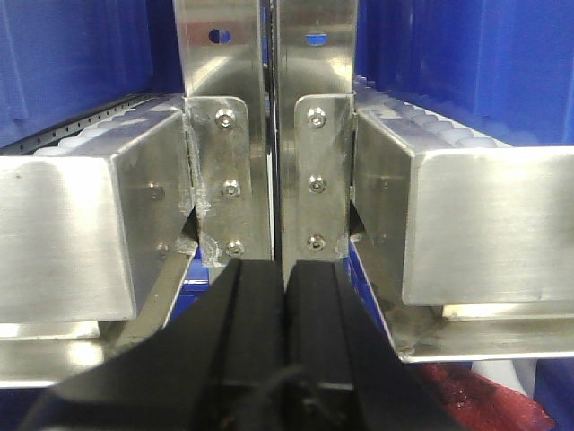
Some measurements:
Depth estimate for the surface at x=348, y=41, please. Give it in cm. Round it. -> About 27 centimetres
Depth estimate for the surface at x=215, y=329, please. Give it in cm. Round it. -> About 8 centimetres
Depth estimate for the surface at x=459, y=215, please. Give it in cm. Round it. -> About 18 centimetres
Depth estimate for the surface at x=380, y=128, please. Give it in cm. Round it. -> About 23 centimetres
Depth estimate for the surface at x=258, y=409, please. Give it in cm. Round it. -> About 7 centimetres
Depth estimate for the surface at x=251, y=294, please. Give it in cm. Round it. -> About 9 centimetres
